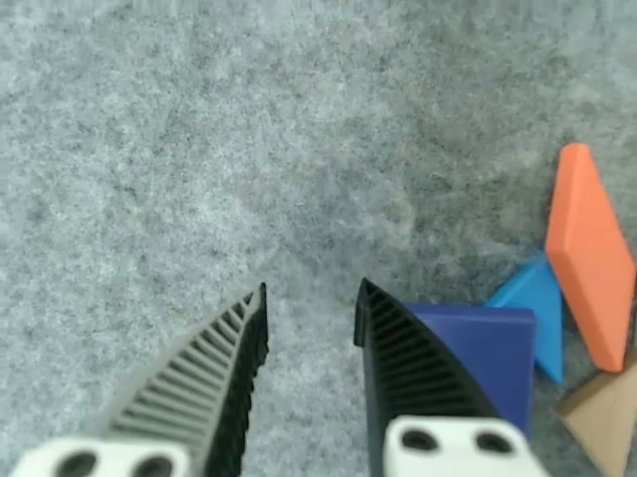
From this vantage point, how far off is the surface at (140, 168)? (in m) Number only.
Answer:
0.145
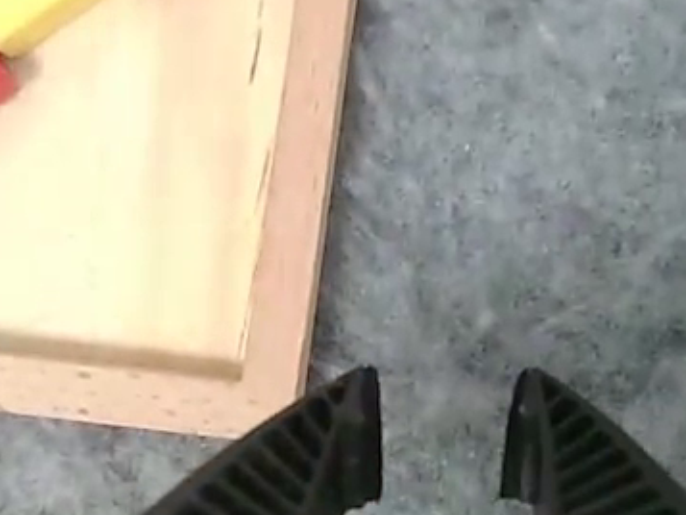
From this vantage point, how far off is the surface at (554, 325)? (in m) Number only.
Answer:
0.160
